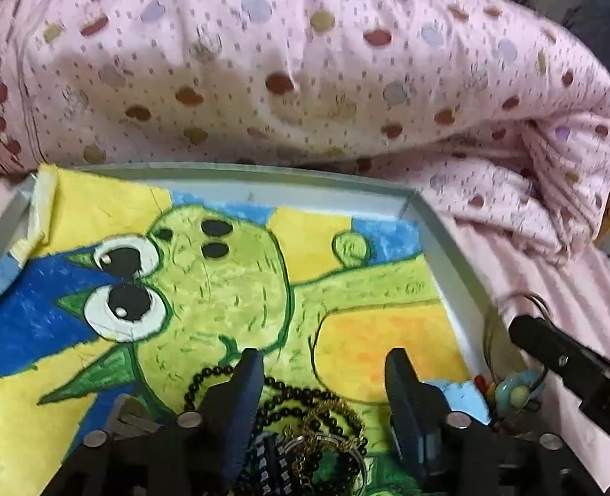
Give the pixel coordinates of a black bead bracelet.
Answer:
(212, 378)

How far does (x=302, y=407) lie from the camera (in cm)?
15.9

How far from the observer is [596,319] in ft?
0.825

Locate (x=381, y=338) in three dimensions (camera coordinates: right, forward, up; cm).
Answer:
(5.0, 20.5, -5.9)

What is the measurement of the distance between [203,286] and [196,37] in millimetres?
159

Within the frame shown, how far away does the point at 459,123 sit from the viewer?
0.241 meters

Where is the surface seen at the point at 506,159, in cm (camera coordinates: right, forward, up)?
(24.0, 33.1, 11.2)

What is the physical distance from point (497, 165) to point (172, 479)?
406 mm

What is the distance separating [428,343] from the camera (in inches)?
8.28

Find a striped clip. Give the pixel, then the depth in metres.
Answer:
[274,479], 0.118 metres

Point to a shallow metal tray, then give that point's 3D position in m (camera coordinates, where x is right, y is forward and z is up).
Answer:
(447, 255), at (0.118, 0.256, -0.005)

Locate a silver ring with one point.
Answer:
(350, 479)

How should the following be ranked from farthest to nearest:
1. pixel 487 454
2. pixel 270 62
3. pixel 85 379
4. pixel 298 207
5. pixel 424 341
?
pixel 298 207, pixel 424 341, pixel 270 62, pixel 85 379, pixel 487 454

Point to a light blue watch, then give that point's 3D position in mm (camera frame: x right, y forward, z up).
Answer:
[466,396], at (72, 122, -65)

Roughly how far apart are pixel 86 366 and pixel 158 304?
0.197ft

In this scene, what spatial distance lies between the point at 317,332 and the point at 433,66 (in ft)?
0.654

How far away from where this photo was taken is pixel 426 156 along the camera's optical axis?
32.7 centimetres

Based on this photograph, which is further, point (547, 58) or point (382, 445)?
point (547, 58)

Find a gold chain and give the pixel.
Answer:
(334, 412)

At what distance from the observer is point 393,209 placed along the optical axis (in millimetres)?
299

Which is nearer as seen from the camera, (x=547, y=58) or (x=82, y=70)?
(x=82, y=70)

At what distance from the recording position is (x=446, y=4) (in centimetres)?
18.5

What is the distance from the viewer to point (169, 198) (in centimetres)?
24.0
